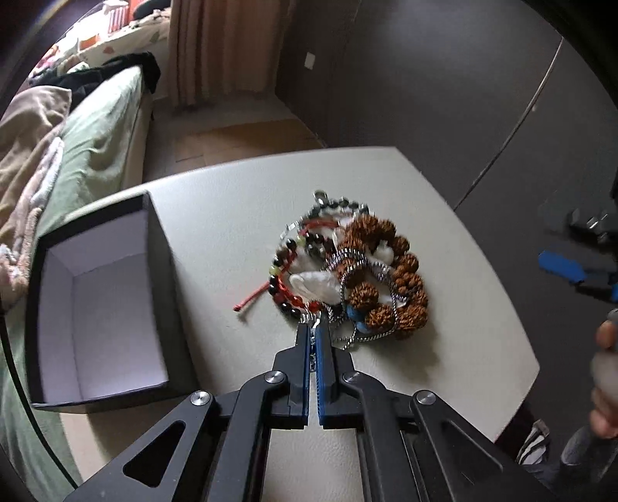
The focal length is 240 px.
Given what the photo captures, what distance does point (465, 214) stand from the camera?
21.13 inches

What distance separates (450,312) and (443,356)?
4.1 centimetres

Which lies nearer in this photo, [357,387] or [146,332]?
[357,387]

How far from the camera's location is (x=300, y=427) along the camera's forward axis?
0.068 metres

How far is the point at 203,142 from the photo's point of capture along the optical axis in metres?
0.907

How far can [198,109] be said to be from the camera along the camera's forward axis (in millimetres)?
1055

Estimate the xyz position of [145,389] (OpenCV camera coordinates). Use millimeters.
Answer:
(-65, 48, 68)

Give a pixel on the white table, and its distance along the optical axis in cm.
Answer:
(232, 216), 18.7 cm

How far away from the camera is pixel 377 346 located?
15.6cm

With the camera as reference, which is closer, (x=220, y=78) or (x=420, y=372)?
(x=420, y=372)

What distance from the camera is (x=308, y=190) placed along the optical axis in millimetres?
219

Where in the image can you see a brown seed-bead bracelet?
(402,270)

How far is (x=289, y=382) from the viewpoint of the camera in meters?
0.081

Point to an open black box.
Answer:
(101,305)

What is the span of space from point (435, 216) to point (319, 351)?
219 mm

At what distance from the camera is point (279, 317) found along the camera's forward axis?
15.5 centimetres

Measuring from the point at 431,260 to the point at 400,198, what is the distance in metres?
0.079

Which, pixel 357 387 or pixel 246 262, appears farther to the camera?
pixel 246 262

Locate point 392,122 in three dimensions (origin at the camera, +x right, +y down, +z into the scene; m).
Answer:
(0.267, -0.478, 0.640)

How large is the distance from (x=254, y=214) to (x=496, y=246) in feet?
1.942
